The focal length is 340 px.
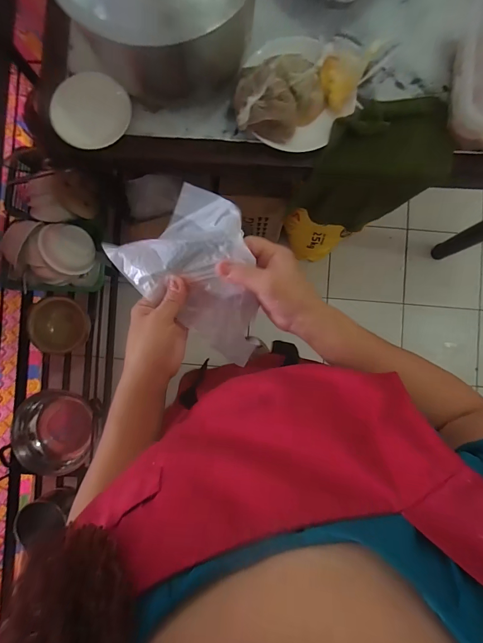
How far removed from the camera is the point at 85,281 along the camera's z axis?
108.4cm

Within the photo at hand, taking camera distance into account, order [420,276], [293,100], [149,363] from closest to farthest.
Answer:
[149,363]
[293,100]
[420,276]

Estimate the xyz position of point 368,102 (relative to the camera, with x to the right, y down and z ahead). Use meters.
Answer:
(0.244, -0.421, 0.654)

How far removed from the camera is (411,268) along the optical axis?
1351 mm

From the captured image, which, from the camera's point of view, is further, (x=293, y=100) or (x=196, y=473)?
(x=293, y=100)

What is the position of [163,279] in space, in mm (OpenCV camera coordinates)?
(-88, -47, 384)

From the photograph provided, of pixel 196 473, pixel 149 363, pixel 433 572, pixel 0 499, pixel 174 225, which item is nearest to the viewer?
pixel 433 572

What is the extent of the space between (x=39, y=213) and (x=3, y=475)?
0.863 meters

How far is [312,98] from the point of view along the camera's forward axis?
62.9 cm

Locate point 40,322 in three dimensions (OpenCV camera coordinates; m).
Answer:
(-0.648, 0.005, 1.098)

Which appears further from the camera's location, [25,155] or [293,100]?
[25,155]

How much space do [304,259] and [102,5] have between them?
3.035 feet

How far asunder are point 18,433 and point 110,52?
108.4 cm

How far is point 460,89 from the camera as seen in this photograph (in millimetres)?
597

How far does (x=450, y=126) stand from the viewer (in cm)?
64.5

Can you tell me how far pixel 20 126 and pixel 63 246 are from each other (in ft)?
1.530

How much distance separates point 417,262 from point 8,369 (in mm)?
1550

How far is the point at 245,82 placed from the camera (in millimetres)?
593

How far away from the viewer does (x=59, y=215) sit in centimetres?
104.3

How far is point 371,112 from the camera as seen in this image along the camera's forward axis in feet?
2.114

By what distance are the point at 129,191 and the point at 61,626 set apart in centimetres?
92.7

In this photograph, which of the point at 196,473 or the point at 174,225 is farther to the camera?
the point at 174,225

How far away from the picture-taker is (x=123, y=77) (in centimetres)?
58.8
